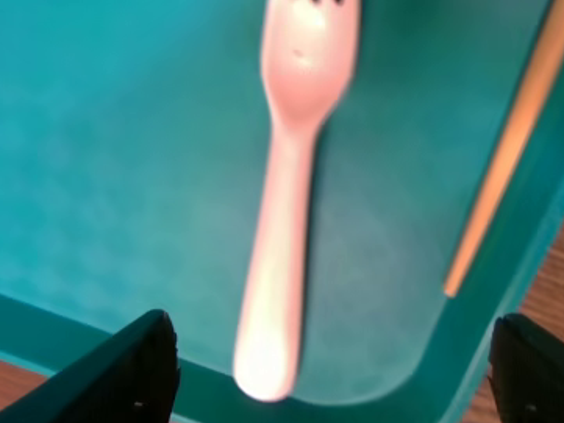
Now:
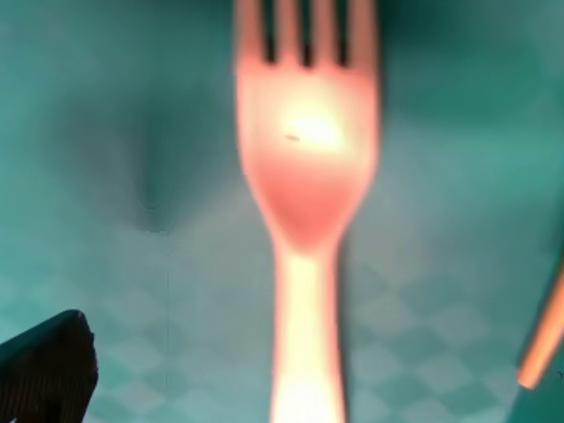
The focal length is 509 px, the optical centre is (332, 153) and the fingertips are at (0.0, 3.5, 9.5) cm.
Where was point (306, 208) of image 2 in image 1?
[299, 104]
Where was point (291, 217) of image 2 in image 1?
[287, 109]
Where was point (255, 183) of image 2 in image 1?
[267, 82]
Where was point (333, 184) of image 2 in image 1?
[319, 89]
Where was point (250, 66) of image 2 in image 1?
out of view
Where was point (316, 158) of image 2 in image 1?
[311, 69]
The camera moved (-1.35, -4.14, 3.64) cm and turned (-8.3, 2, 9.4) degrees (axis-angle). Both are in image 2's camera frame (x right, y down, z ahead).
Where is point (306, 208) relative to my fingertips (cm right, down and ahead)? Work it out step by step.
Same point in image 1: (299, 104)
Lens distortion: small
Corrected for the turn = (299, 104) rotated by (8.3, -2, -9.4) degrees = (266, 36)
Shift in y = 36 - 208 = -172 px
Pixels from centre = 36 - 153 = -117 px
Depth = (focal length · move down - pixels from centre · move ahead) / shift = (509 · (-4.14) - (-117) · 3.64) / (-172) = (-2107.26 - (-425.88)) / (-172) = -1681.38 / (-172) = 9.8 cm
Right of the camera = (x - centre x) · depth / focal length = (306 - 332) · 9.8 / 509 = -0.5 cm
Down from the camera = (y - centre y) · depth / focal length = (208 - 153) · 9.8 / 509 = 1.1 cm
From the fingertips = (right, down, depth) - fingertips = (-0.5, 1.1, 9.8) - (0.0, 3.5, 9.5) = (-0.5, -2.4, 0.3) cm
Between the fingers? no
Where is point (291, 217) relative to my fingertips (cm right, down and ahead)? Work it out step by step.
Same point in image 1: (287, 109)
Lens distortion: small
Corrected for the turn = (287, 109) rotated by (8.3, -2, -9.4) degrees = (255, 43)
Shift in y = 43 - 217 = -174 px
Pixels from centre = 43 - 153 = -110 px
Depth = (focal length · move down - pixels from centre · move ahead) / shift = (509 · (-4.14) - (-110) · 3.64) / (-174) = (-2107.26 - (-400.4)) / (-174) = -1706.86 / (-174) = 9.8 cm
Right of the camera = (x - centre x) · depth / focal length = (291 - 332) · 9.8 / 509 = -0.8 cm
Down from the camera = (y - centre y) · depth / focal length = (217 - 153) · 9.8 / 509 = 1.2 cm
From the fingertips = (right, down, depth) - fingertips = (-0.8, 1.2, 9.8) - (0.0, 3.5, 9.5) = (-0.8, -2.3, 0.3) cm
Between the fingers? no
